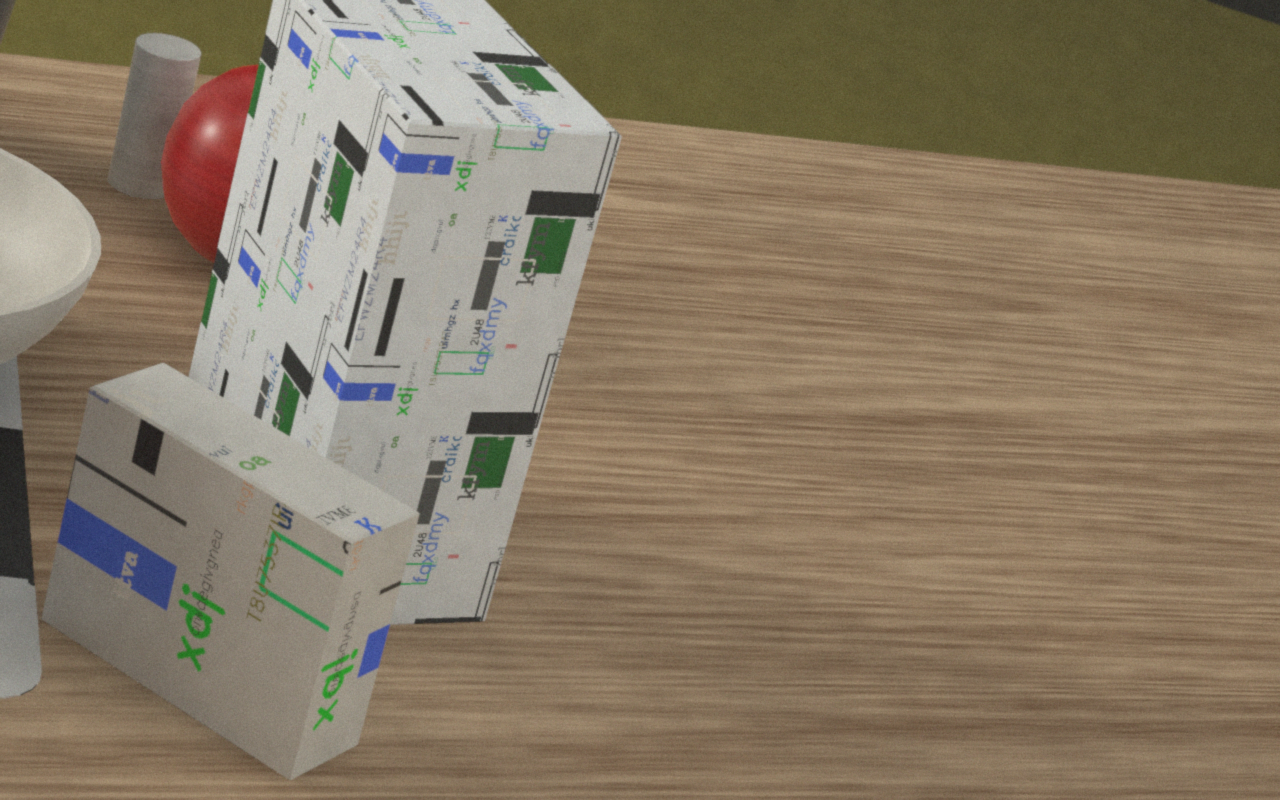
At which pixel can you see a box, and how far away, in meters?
(227, 567), 0.767 meters

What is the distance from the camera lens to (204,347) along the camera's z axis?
2.914 feet

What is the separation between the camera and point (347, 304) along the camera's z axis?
0.80 meters

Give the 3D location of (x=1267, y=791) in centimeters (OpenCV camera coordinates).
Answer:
(18.8, 11.7, 90.4)

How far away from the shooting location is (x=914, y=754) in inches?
34.19

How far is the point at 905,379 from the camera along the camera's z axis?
110.6cm

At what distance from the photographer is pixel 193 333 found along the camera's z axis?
0.99 metres

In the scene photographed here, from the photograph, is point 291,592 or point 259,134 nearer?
point 291,592

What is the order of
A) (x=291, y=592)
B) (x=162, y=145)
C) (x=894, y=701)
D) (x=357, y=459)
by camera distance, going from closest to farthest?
(x=291, y=592), (x=357, y=459), (x=894, y=701), (x=162, y=145)

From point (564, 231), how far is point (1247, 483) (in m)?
0.39

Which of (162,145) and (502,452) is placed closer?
(502,452)

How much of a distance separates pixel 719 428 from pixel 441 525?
7.97 inches

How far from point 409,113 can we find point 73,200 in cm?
20.4

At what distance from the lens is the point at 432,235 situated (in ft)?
2.60

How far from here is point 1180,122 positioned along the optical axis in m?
3.55

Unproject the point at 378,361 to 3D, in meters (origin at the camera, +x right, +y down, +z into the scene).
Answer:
(-0.070, -0.010, 0.806)

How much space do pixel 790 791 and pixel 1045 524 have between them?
228 millimetres

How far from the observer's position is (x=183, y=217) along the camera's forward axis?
3.314ft
